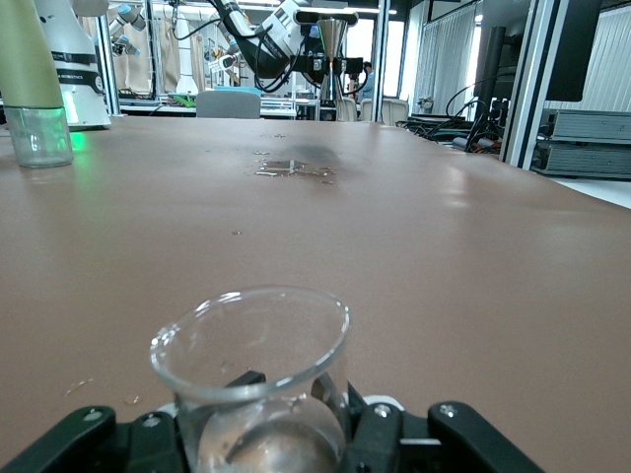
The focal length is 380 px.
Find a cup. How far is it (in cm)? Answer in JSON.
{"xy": [281, 423], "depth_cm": 10.8}
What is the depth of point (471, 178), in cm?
60.2
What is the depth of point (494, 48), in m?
1.114
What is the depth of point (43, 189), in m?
0.453
